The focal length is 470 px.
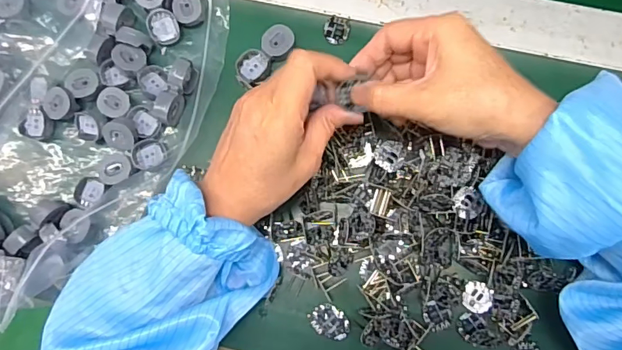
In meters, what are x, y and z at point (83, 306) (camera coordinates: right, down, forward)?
(-0.162, 0.094, 0.333)

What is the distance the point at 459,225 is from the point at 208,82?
243mm

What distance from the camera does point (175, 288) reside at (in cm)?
32.5

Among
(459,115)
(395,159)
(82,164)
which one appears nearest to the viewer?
(459,115)

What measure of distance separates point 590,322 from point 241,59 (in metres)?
0.332

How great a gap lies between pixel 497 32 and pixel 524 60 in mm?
33

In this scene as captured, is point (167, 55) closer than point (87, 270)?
No

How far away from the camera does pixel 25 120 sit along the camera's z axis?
40.7 centimetres

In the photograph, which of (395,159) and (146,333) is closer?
(146,333)

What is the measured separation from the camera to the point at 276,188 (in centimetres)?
31.6

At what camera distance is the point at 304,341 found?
15.38 inches

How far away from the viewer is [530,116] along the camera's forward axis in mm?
277

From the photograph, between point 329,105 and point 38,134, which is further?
point 38,134

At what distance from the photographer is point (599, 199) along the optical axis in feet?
0.850

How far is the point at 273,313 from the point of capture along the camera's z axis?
389 millimetres

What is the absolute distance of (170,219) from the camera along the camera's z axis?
322 millimetres

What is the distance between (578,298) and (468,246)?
8.4cm

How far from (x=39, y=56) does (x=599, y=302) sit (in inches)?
19.46

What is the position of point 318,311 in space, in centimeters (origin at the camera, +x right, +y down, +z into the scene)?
(0.6, 11.1, 37.7)

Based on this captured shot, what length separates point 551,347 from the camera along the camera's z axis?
353 millimetres

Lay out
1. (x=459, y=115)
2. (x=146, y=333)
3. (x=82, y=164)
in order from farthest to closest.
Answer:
(x=82, y=164) > (x=146, y=333) > (x=459, y=115)

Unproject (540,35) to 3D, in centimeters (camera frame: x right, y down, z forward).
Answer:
(19.4, -11.8, 39.4)

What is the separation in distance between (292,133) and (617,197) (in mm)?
191
